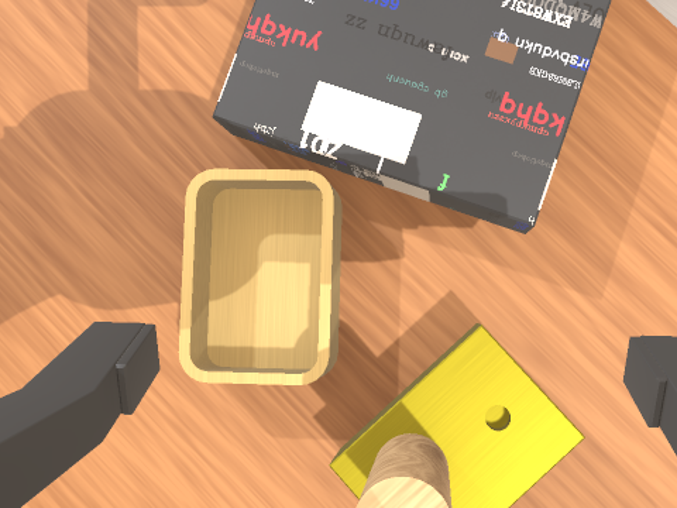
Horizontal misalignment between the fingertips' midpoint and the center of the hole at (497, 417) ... 3.6 centimeters
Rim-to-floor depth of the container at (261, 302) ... 1.8 centimeters
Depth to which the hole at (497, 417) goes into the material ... 0.5 centimeters
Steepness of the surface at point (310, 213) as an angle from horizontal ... 0°
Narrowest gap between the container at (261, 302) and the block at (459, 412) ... 2.2 centimeters
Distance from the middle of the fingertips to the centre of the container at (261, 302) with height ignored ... 5.2 centimeters
